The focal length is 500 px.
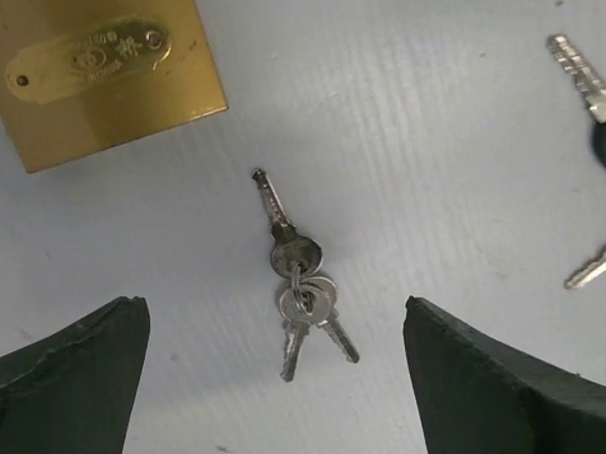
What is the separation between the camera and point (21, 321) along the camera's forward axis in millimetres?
176

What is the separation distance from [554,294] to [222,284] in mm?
133

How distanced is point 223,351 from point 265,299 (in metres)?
0.03

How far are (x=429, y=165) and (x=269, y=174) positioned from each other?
5.7 centimetres

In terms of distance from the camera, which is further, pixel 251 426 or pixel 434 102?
pixel 251 426

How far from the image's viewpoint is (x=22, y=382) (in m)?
0.08

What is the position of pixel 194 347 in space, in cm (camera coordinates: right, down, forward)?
(-4.2, 4.7, 18.9)

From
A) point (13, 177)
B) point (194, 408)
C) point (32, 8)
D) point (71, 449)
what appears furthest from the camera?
point (194, 408)

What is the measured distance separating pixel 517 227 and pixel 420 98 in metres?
0.06

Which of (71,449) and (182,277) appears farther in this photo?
(182,277)

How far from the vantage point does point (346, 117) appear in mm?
173

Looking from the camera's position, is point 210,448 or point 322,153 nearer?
point 322,153

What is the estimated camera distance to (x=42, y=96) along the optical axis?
142 mm

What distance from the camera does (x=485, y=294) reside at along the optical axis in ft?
0.66

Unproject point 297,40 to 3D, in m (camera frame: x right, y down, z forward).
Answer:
(-0.002, -0.060, 0.164)

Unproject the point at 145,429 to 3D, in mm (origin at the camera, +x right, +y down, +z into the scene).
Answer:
(-64, 83, 197)

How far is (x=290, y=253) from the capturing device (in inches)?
7.17

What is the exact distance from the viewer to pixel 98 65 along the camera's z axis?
14.1cm

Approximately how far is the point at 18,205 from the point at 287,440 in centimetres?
14.0

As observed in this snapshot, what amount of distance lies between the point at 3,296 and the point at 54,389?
109 mm

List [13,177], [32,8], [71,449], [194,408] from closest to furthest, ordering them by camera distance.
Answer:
[71,449], [32,8], [13,177], [194,408]

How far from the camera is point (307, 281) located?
187 mm

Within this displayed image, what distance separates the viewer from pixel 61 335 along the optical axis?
0.341 ft
